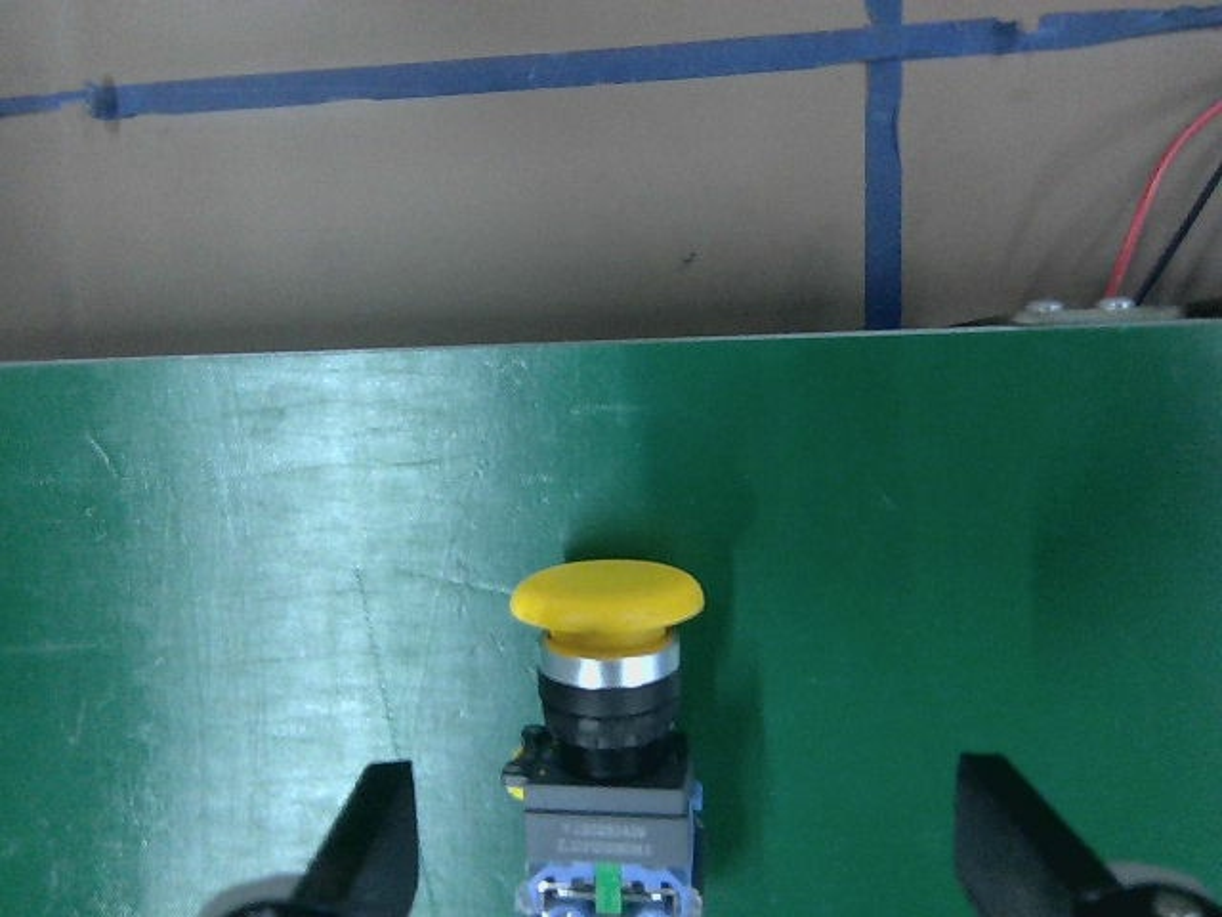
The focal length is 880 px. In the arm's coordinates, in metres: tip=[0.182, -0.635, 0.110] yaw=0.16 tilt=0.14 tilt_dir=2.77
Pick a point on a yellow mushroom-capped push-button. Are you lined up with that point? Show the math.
Yellow mushroom-capped push-button: at (600, 610)
Where the gripper would land: (688, 736)
Offset right in the image ≈ -0.018 m
Offset up in the image ≈ 0.028 m
Image right, in the arm's axes = (cos(yaw), sin(yaw)) = (cos(0.16), sin(0.16)) = (0.987, 0.159)
Image up, in the arm's axes = (-sin(yaw), cos(yaw)) = (-0.159, 0.987)
Move = offset right · image right + offset up · image up = -0.018 · (0.987, 0.159) + 0.028 · (-0.159, 0.987) = (-0.022, 0.025) m
Goal = tip + move = (0.182, -0.635) + (-0.022, 0.025) = (0.160, -0.610) m
Length of the move = √((-0.022)² + 0.025²) = 0.033 m
Lined up (within 0.02 m)? 0.033 ≥ 0.02, so no
